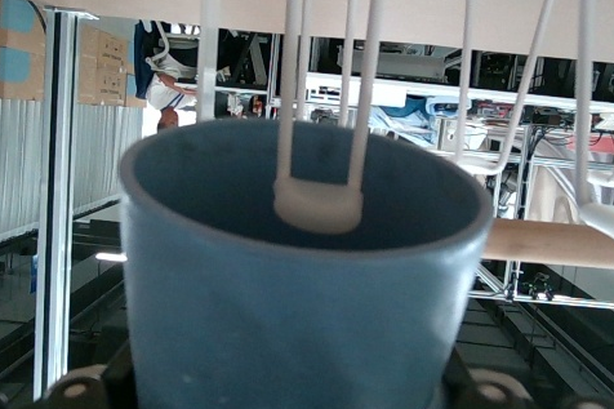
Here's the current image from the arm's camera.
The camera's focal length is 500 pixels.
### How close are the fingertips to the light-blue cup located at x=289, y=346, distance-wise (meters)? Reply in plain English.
The light-blue cup located at x=289, y=346 sits 0.090 m from the gripper's fingertips.

